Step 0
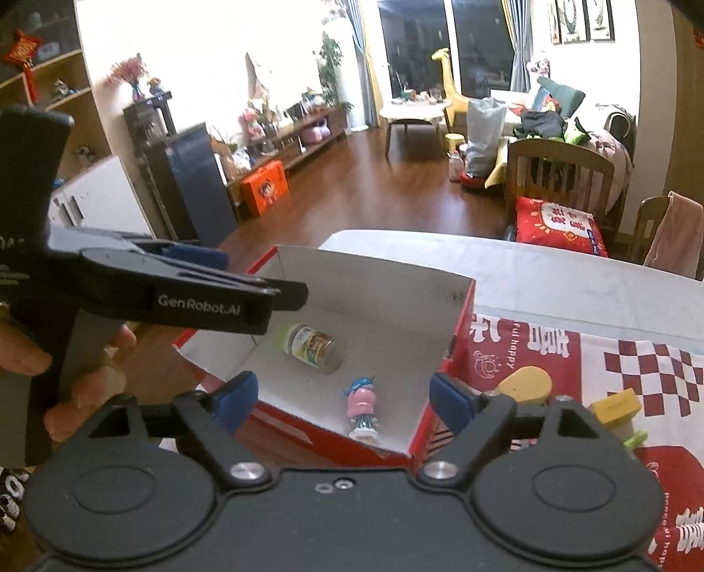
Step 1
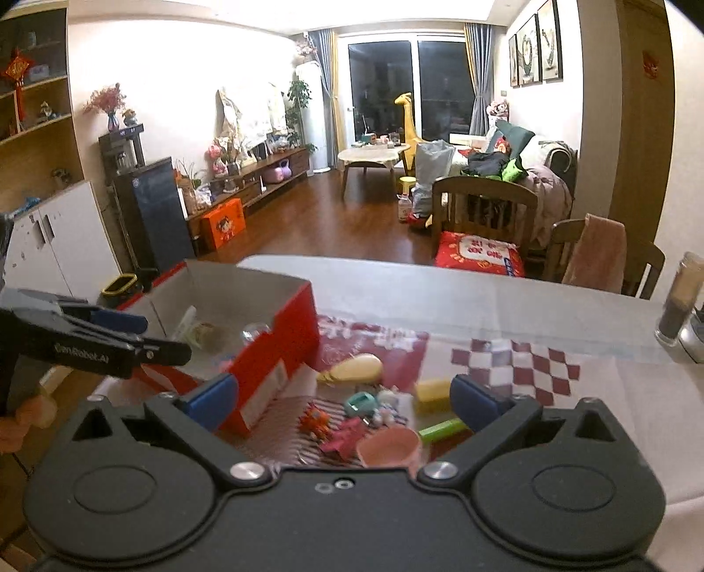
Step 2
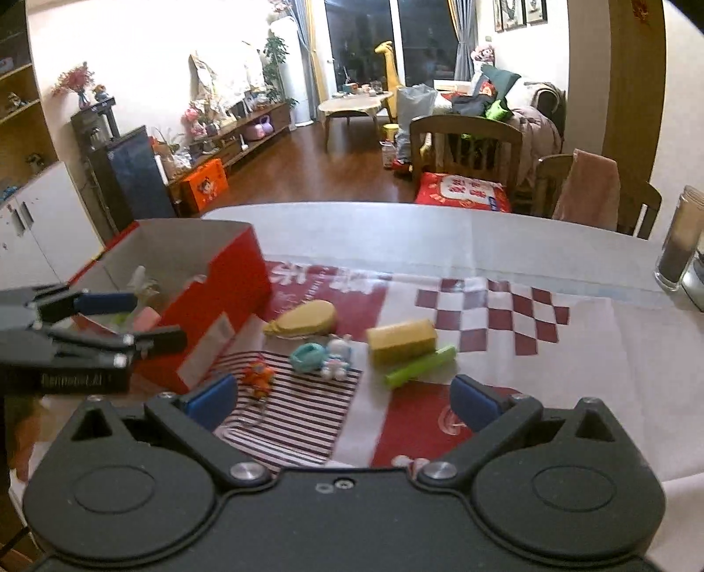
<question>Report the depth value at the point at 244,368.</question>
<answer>About 366 mm.</answer>
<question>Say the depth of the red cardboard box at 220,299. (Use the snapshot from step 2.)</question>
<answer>About 367 mm.</answer>
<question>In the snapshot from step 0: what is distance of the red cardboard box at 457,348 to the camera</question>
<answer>About 303 mm.</answer>
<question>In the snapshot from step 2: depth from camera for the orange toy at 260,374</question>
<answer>About 344 mm.</answer>
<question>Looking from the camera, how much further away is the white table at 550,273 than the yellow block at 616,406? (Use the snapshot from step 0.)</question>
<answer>About 222 mm.</answer>
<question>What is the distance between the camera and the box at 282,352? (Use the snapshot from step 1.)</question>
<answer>About 419 mm.</answer>
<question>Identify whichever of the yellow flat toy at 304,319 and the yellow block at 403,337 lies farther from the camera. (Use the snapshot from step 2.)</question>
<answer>The yellow flat toy.</answer>
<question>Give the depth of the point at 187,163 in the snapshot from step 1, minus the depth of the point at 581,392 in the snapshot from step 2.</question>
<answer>2344 mm.</answer>
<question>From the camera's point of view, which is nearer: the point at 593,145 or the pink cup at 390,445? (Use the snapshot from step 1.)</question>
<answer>The pink cup at 390,445.</answer>
